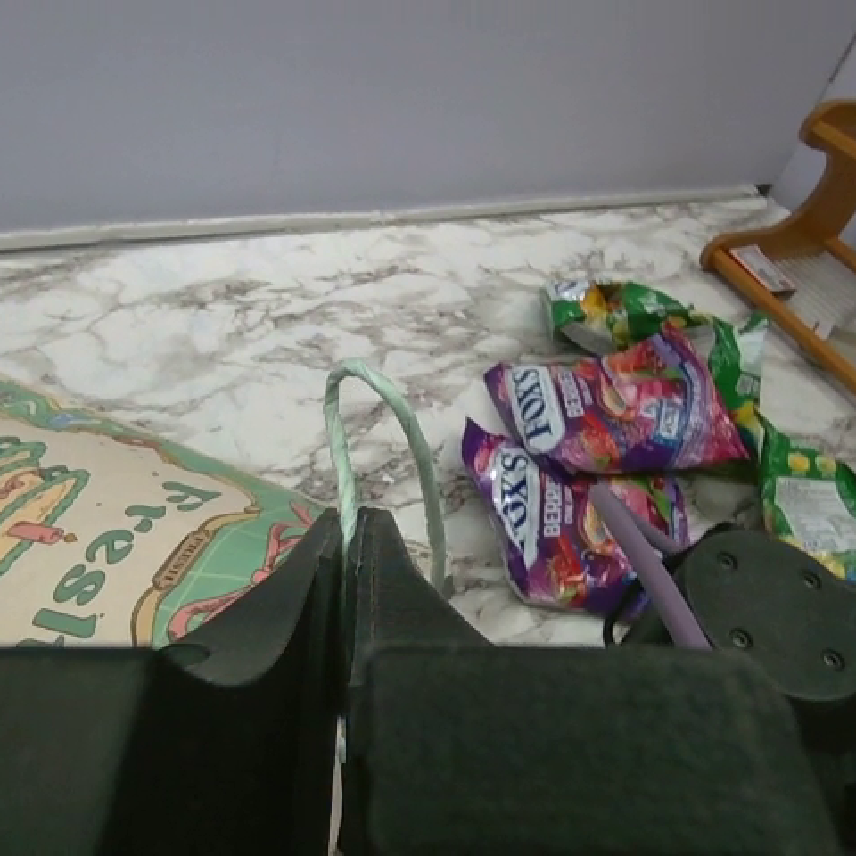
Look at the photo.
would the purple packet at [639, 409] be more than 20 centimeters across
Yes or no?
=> no
